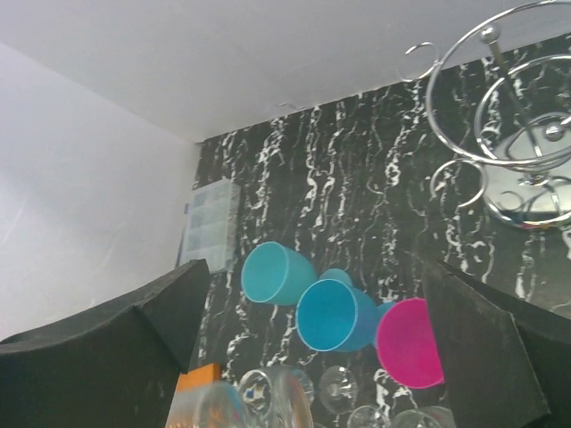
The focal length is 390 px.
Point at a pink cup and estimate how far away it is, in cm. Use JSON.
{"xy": [407, 349], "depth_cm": 39.9}
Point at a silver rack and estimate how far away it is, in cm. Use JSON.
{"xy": [517, 186], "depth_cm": 50.3}
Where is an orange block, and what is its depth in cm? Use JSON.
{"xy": [204, 374], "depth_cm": 73.4}
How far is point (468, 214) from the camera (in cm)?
54.7
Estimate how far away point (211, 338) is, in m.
0.785
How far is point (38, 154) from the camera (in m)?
0.773
